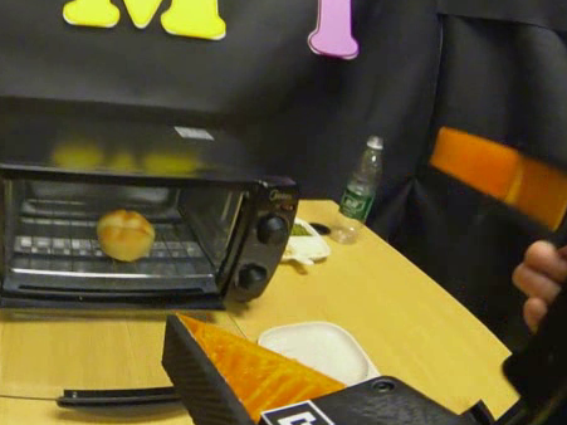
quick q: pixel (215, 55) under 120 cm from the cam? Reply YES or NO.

YES.

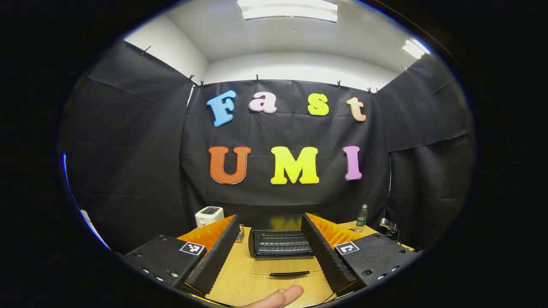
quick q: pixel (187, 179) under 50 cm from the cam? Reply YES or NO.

NO.

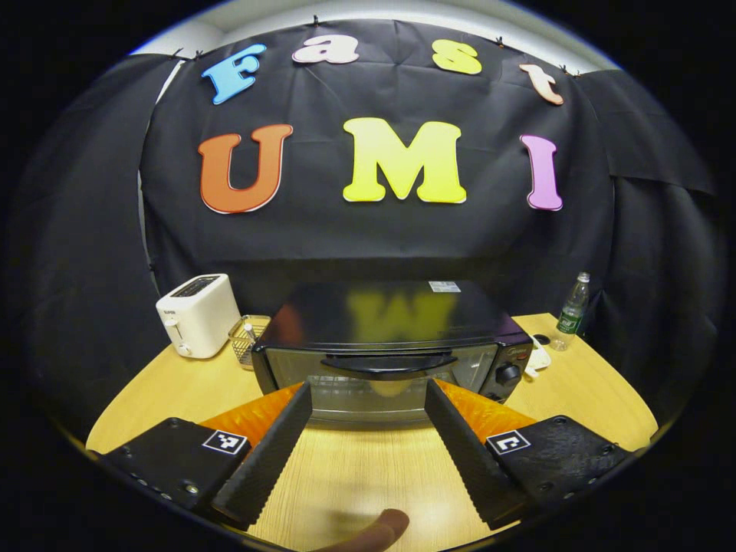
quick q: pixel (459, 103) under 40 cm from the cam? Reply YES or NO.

NO.

